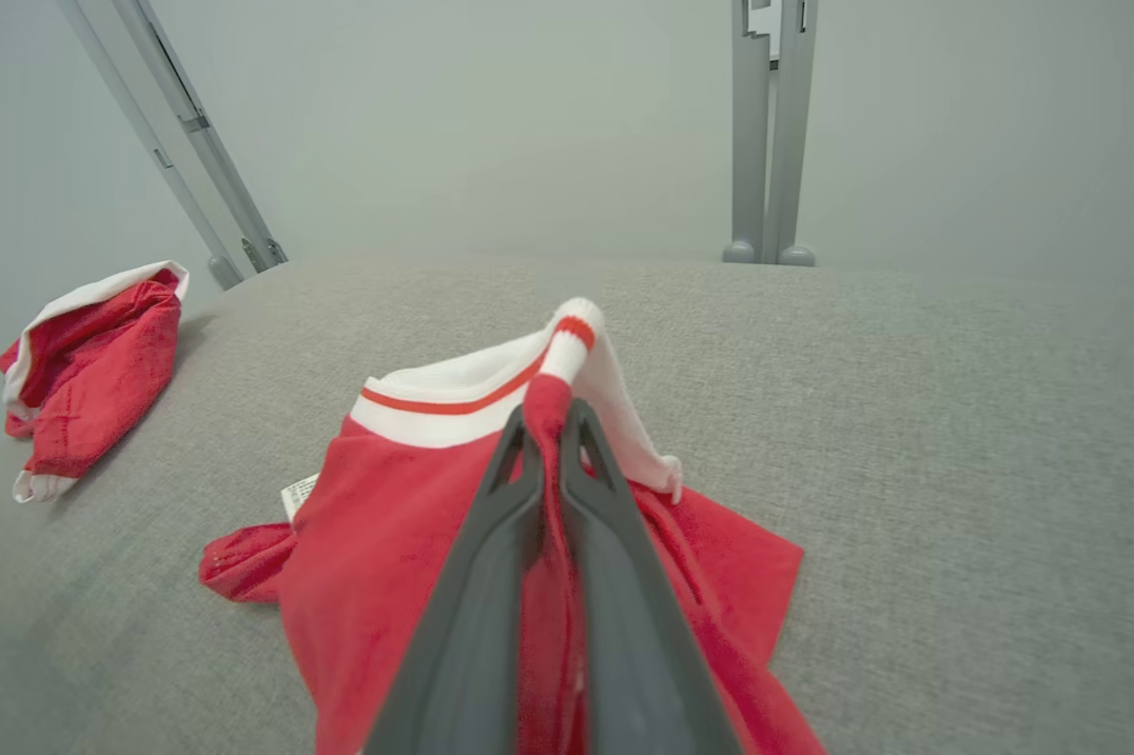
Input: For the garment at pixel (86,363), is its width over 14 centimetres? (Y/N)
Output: Y
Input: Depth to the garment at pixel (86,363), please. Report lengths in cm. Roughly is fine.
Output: 41
